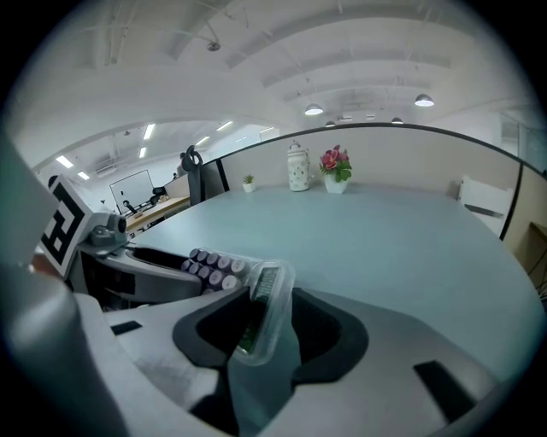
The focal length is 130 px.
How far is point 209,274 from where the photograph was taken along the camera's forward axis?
4.71 inches

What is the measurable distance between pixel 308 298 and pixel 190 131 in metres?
5.348

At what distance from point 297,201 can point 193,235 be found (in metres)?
0.329

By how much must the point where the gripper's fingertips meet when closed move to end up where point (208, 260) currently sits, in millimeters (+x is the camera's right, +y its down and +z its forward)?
(-63, -11, 20)

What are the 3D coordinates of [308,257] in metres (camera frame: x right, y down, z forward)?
(0.053, 0.054, 0.188)

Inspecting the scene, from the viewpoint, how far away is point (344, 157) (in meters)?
0.329

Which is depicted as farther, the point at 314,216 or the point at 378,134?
the point at 378,134

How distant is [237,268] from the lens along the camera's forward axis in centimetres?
11.6

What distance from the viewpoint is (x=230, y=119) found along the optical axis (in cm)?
251.3

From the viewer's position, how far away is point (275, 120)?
11.880ft

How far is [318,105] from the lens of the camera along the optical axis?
2578mm

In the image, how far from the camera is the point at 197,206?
64.0cm

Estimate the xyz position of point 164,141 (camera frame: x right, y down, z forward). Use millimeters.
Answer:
(-3562, -2631, 3000)

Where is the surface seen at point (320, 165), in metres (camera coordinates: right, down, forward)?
(0.152, -0.186, 0.385)

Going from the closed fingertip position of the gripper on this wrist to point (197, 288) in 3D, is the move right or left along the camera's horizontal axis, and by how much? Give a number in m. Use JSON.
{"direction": "left", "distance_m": 0.066}

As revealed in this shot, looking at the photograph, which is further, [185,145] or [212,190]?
[185,145]

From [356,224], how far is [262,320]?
24.1 centimetres

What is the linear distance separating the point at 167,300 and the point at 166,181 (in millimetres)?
5584

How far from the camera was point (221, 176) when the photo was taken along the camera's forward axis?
865 millimetres

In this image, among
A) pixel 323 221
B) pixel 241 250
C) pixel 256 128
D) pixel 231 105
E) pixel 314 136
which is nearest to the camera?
pixel 241 250

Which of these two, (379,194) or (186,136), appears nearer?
(379,194)

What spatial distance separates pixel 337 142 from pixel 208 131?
17.215 feet

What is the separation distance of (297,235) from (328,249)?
70 millimetres

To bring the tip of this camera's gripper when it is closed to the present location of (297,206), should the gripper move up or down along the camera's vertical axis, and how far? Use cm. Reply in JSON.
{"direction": "up", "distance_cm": 9.6}

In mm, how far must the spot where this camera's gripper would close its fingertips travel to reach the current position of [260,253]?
113

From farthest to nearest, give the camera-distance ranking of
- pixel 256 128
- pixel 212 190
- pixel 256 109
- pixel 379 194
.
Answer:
pixel 256 128
pixel 256 109
pixel 212 190
pixel 379 194

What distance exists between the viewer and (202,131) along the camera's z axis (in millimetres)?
3634
